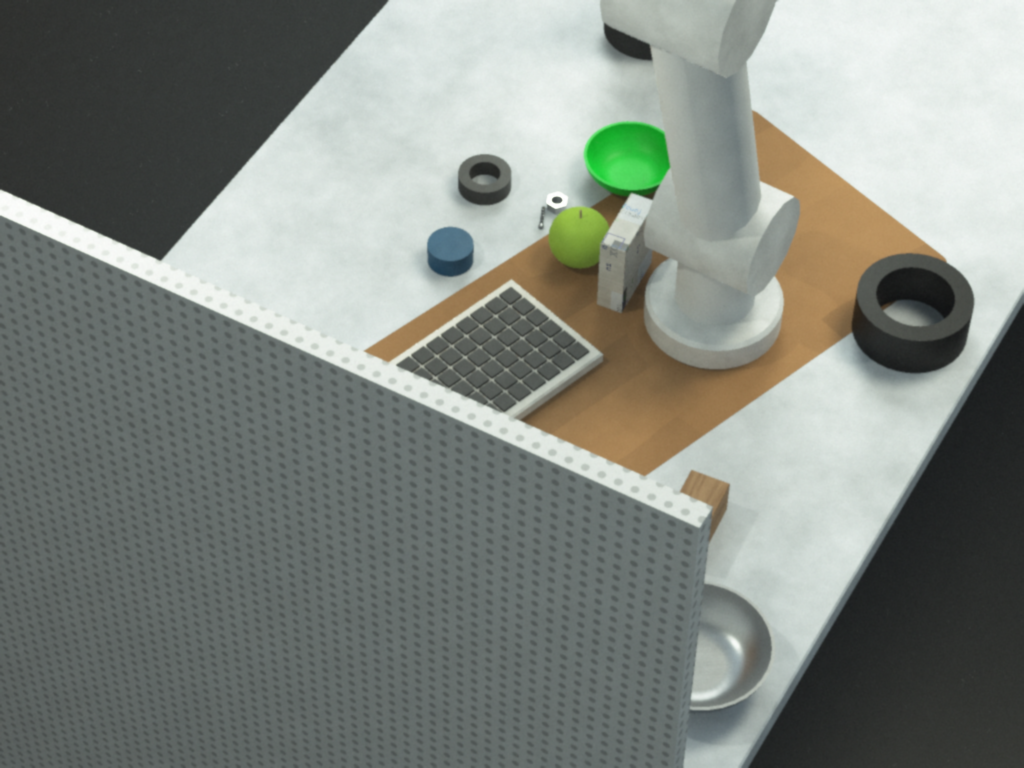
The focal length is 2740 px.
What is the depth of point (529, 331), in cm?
264.4
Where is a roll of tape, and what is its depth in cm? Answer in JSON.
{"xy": [921, 287], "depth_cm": 267.9}
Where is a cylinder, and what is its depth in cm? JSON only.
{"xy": [450, 251], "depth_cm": 269.9}
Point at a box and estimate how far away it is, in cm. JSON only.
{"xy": [624, 255], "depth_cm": 261.7}
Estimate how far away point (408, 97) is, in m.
2.87
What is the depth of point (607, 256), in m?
2.63
